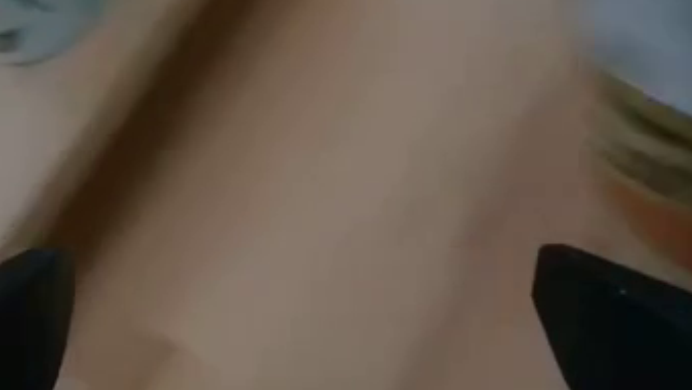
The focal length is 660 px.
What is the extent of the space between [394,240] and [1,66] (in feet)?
0.568

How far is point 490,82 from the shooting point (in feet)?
0.758

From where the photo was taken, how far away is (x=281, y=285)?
0.213m

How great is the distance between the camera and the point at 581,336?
0.331 feet

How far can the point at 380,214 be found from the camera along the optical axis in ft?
0.711

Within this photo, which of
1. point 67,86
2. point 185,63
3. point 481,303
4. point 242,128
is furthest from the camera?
point 185,63

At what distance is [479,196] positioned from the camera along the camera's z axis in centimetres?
21.0

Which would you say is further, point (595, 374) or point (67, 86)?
point (67, 86)

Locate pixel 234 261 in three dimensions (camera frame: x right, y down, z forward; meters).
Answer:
(-0.038, 0.022, 0.223)

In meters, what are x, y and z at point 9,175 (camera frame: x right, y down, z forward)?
(-0.116, -0.006, 0.213)

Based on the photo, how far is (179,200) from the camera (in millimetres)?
244

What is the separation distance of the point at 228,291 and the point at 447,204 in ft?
0.251

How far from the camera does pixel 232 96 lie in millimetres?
263

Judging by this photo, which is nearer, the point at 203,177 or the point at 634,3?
the point at 634,3

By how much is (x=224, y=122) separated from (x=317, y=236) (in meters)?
0.069

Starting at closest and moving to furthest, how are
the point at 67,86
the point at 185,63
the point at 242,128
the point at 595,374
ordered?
the point at 595,374
the point at 67,86
the point at 242,128
the point at 185,63

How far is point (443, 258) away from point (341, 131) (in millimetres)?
63

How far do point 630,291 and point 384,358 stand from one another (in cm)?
10.9

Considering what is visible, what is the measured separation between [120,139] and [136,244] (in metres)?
0.055

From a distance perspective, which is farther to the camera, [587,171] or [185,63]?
[185,63]

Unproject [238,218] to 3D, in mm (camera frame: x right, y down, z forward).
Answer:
(-39, 8, 232)

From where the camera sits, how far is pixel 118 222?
247 mm

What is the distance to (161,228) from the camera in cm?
23.9
